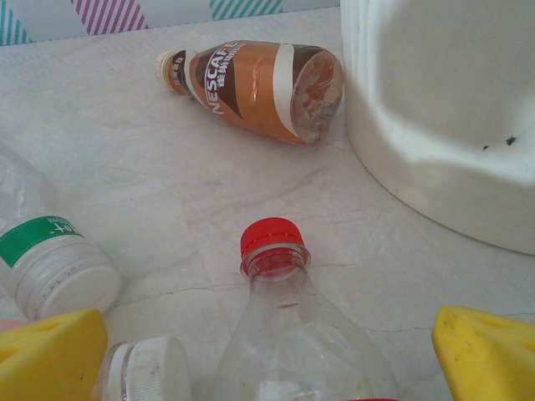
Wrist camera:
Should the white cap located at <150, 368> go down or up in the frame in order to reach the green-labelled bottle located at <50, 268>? up
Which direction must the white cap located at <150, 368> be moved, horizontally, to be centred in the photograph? right
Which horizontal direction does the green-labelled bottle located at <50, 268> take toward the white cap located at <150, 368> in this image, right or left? right
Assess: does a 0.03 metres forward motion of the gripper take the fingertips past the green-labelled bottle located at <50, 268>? no
